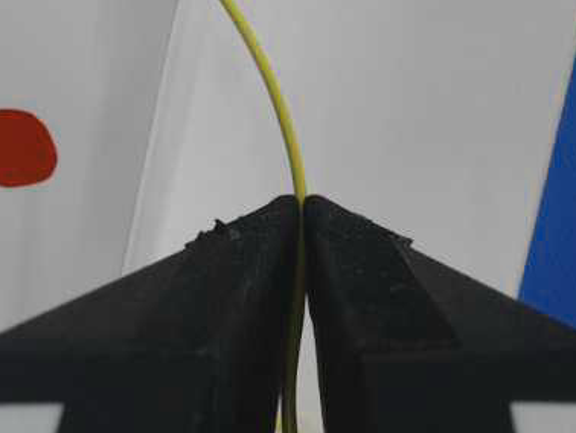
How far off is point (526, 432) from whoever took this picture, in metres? It's 0.064 metres away.
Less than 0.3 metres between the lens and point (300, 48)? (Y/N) Y
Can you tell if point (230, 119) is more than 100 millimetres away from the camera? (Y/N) Y
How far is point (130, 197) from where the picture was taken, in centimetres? Around 19.4 centimetres.
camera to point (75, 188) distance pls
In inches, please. Maybe 7.5 inches.
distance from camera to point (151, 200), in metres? It's about 0.209 metres away.
